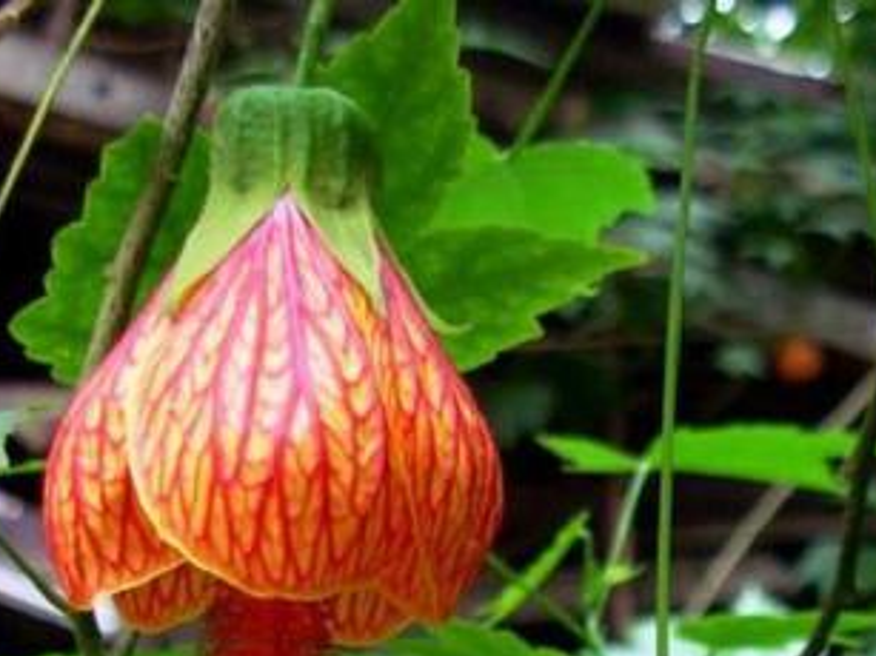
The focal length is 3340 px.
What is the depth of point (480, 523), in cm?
28.6
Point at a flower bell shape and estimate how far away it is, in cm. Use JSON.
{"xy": [275, 426], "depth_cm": 27.9}
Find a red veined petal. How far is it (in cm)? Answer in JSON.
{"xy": [266, 417], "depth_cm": 27.9}
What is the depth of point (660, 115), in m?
1.086
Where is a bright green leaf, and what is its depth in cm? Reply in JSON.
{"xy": [729, 454], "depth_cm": 45.0}
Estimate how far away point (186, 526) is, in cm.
27.9
